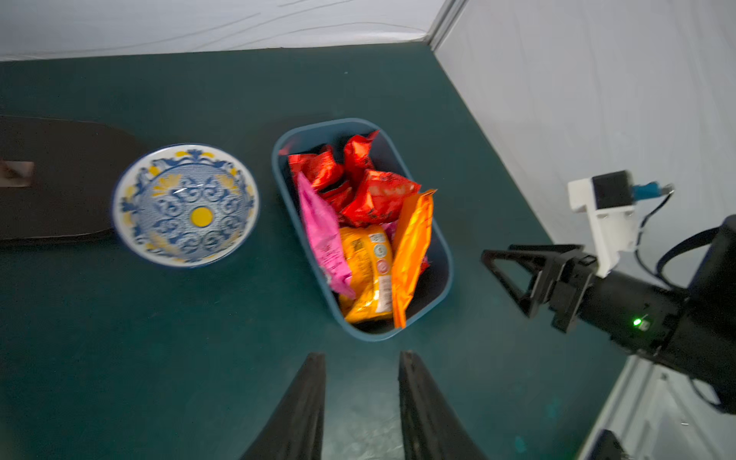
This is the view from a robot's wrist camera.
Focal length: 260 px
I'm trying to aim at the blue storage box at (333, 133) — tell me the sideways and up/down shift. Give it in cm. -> 4.1 to the left / 3.8 up
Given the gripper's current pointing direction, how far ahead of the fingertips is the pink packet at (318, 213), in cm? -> 17.7
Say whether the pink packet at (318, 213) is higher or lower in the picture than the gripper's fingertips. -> higher
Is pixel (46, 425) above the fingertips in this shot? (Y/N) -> N
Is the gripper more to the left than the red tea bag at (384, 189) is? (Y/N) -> Y
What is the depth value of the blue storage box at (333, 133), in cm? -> 32.8
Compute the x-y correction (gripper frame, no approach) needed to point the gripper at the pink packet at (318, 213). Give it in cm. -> 4.9 to the left / 2.0 down
